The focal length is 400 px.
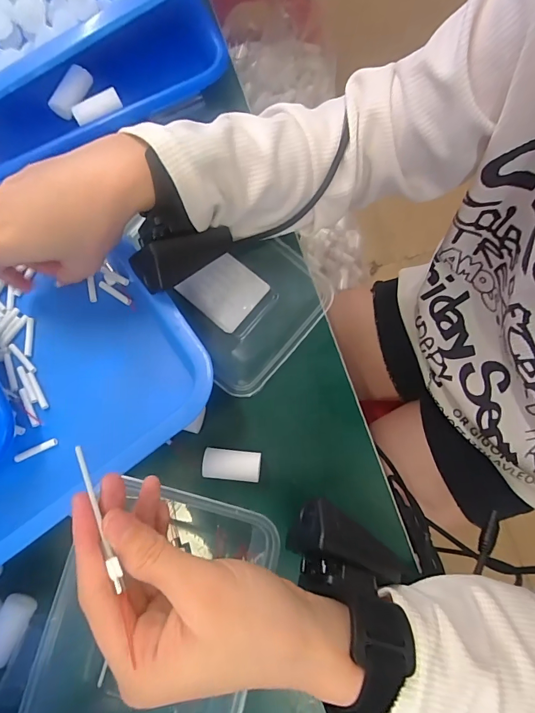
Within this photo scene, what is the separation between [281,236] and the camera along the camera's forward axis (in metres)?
0.32

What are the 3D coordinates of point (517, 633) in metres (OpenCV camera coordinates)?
(0.144, 0.159, 0.228)

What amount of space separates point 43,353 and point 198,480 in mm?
153

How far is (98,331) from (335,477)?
0.21 meters

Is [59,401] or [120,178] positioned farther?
[59,401]

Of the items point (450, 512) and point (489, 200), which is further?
point (450, 512)

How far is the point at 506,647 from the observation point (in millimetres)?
221

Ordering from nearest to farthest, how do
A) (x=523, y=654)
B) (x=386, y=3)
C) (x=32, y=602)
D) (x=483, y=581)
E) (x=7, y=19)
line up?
(x=523, y=654) → (x=483, y=581) → (x=32, y=602) → (x=7, y=19) → (x=386, y=3)

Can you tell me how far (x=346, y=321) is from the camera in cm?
53.8

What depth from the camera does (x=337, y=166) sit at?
0.29m

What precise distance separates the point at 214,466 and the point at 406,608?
0.14 metres

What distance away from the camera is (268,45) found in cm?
87.3

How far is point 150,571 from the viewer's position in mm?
174

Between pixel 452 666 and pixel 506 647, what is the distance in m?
0.05

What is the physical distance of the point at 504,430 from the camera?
15.02 inches

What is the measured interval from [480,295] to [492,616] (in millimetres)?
274

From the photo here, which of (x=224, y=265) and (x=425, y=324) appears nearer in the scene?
(x=224, y=265)

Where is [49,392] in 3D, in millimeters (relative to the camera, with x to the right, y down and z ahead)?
(-160, 26, 292)

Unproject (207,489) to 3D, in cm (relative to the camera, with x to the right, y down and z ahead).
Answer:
(-4.2, 9.4, 28.0)

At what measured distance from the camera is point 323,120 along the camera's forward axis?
0.29m

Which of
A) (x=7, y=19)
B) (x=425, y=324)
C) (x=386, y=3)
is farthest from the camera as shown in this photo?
(x=386, y=3)

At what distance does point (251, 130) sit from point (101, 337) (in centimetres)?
18.3

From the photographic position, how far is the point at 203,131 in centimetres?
24.4
